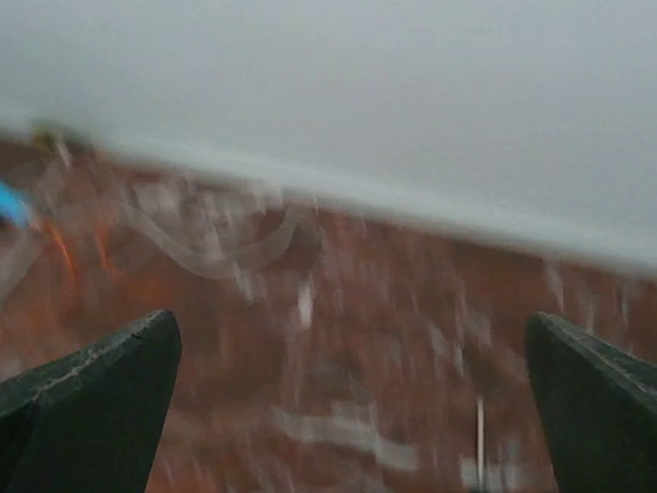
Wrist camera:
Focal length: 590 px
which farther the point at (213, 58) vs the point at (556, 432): The point at (213, 58).
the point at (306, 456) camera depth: 428 mm.
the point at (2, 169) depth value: 651 mm.
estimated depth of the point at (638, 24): 471 mm.
